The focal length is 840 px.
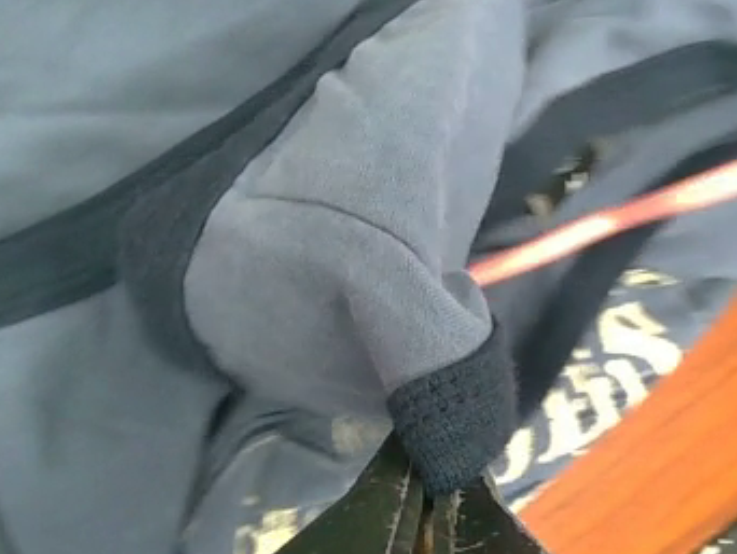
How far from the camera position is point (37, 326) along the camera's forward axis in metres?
0.19

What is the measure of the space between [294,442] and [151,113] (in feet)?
0.31

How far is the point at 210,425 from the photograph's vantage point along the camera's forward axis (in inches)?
8.38

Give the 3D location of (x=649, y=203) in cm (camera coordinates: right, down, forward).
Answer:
(8.0, -2.1, 23.3)

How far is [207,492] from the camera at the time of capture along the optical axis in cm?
21.3

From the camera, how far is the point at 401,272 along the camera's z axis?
122mm

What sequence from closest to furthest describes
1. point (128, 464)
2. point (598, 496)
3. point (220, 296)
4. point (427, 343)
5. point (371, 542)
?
point (371, 542) < point (427, 343) < point (220, 296) < point (128, 464) < point (598, 496)

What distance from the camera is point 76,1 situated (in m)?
0.22

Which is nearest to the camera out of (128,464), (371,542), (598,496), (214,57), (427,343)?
(371,542)

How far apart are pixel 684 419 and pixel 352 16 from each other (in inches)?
7.23

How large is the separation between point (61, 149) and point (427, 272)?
0.12 m

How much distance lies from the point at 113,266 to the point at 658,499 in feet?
0.68

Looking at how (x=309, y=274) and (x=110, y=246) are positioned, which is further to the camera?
(x=110, y=246)

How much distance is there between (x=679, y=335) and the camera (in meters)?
0.28

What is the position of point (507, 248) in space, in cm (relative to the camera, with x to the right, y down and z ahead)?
(3.7, -0.7, 22.3)

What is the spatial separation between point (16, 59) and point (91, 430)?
0.300 feet

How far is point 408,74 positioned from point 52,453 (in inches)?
4.48

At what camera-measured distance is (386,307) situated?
120 mm

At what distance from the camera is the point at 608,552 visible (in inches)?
11.31

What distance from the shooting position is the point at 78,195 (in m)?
0.21

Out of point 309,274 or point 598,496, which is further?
point 598,496

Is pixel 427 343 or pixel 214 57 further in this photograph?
pixel 214 57

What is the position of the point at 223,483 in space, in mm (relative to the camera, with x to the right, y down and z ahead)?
(-36, 52, 214)
